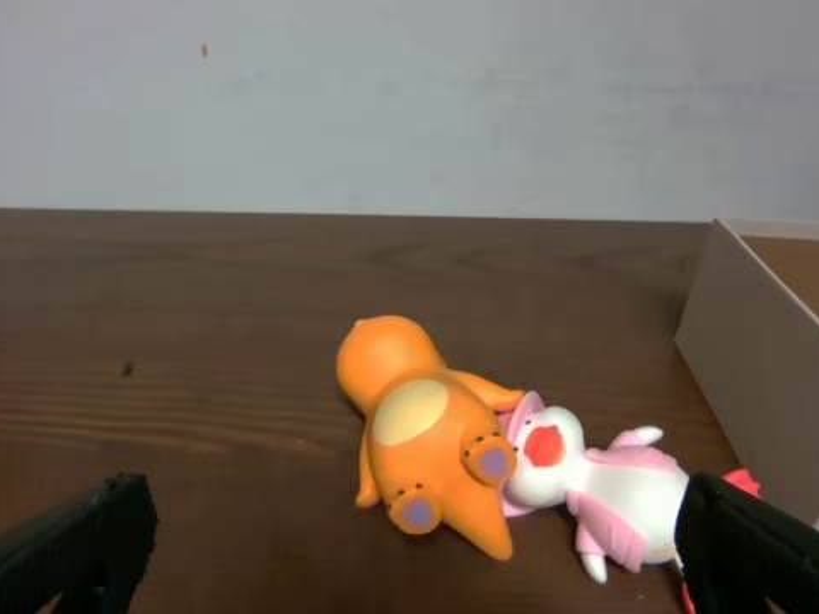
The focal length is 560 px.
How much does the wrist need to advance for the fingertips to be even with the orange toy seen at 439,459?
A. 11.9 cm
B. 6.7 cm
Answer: A
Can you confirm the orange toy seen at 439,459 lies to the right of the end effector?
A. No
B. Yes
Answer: B
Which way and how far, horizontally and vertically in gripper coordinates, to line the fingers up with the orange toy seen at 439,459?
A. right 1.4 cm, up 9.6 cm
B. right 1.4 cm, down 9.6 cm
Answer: B
